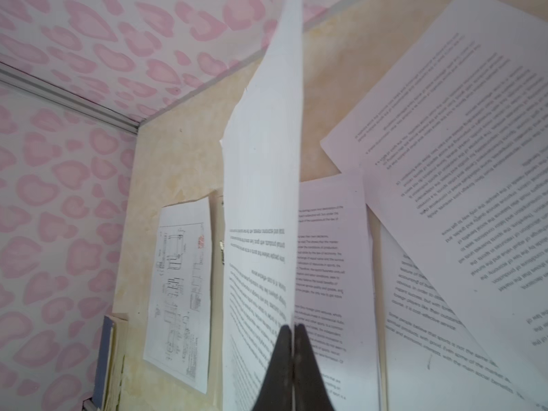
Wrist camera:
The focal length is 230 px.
farther target (the spot at (x=324, y=54), the spot at (x=465, y=136))	spot at (x=324, y=54)
depth to the spot at (x=542, y=314) (cm)	16.1
the spot at (x=189, y=107) distance from lens (cm)	54.6
the spot at (x=174, y=251) range from camera (cm)	49.0
